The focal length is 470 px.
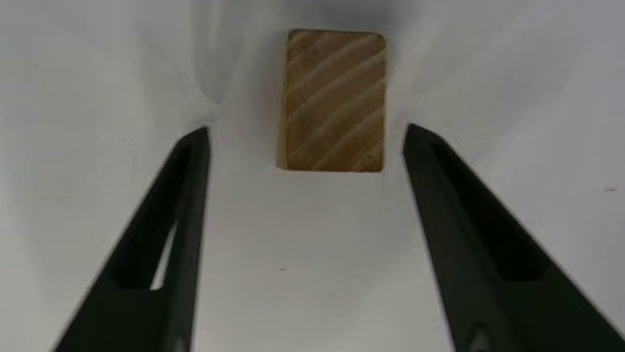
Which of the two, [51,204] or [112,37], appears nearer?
[112,37]

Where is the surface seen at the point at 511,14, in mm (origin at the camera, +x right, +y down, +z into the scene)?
(48, -40, 117)

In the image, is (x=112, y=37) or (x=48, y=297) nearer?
(x=112, y=37)

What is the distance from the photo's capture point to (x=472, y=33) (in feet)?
0.394

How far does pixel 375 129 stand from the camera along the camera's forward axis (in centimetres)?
11.7

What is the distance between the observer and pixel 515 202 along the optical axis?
0.574 feet

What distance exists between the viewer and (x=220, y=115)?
0.436 feet

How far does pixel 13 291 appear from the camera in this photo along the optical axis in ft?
0.648

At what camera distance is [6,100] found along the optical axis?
122mm

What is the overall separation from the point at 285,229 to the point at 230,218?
0.021 m

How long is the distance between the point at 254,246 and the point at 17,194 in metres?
0.086

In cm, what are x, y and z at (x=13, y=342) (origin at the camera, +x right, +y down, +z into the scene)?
(-15.7, 8.7, 23.5)

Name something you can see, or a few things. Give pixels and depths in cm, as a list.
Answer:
- triangular block (334, 100): 11.4 cm

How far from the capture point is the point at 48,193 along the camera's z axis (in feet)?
0.498

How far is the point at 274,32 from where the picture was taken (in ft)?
0.374

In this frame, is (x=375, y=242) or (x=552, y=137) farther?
(x=375, y=242)

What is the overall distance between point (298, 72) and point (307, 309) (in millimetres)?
145

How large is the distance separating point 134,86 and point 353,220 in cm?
9.2
